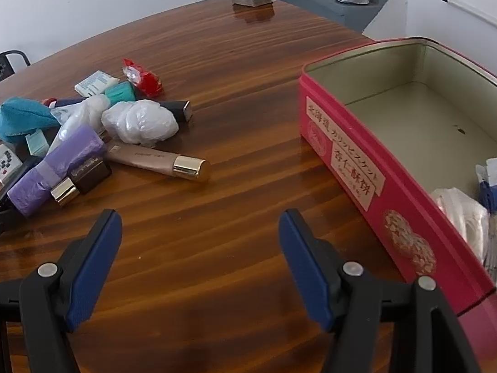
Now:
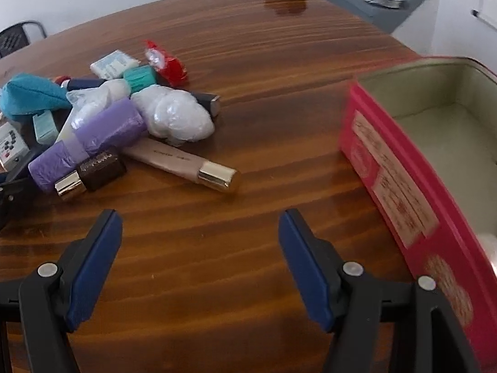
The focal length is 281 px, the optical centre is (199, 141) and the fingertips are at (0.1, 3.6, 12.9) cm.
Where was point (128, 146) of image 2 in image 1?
[111, 151]
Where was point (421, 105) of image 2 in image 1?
[380, 87]
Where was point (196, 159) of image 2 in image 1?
[171, 156]
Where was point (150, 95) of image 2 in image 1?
[123, 105]
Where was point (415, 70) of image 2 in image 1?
[366, 55]
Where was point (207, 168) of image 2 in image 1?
[179, 161]
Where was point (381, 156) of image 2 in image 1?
[331, 132]
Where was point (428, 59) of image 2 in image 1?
[379, 43]
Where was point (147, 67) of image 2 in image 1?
[125, 83]
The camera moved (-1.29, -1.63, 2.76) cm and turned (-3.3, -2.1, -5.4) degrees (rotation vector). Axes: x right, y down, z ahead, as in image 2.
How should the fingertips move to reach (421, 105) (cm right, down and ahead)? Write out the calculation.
In image 1: (380, 87)
Lens distortion: too large to triangulate
Depth by eye ~ 19.9 cm
Right of the camera ~ 20.7 cm
Down from the camera ~ -3.3 cm
Offset = (right, down, depth) - fingertips = (20.7, -3.3, 19.9) - (0.1, 3.6, 12.9) = (20.6, -6.9, 7.0) cm
Would closing now pinch that exact spot? no
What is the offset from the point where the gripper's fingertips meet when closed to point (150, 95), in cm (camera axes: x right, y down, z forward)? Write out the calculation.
In image 1: (123, 105)
Lens distortion: small
With the camera's turn undone = (123, 105) rotated by (3.3, 2.1, 5.4) degrees = (138, 82)
Shift in y = 82 - 95 = -13 px
Pixels from centre = 82 - 141 = -59 px
Depth = (focal length * move down - pixels from centre * move ahead) / shift = (281 * (-1.63) - (-59) * 2.76) / (-13) = (-458.03 - (-162.84)) / (-13) = -295.19 / (-13) = 22.7 cm
Right of the camera = (x - centre x) * depth / focal length = (150 - 199) * 22.7 / 281 = -4.0 cm
Down from the camera = (y - centre y) * depth / focal length = (95 - 141) * 22.7 / 281 = -3.7 cm
Offset = (right, down, depth) - fingertips = (-4.0, -3.7, 22.7) - (0.1, 3.6, 12.9) = (-4.1, -7.3, 9.8) cm
Would closing now pinch that exact spot? no
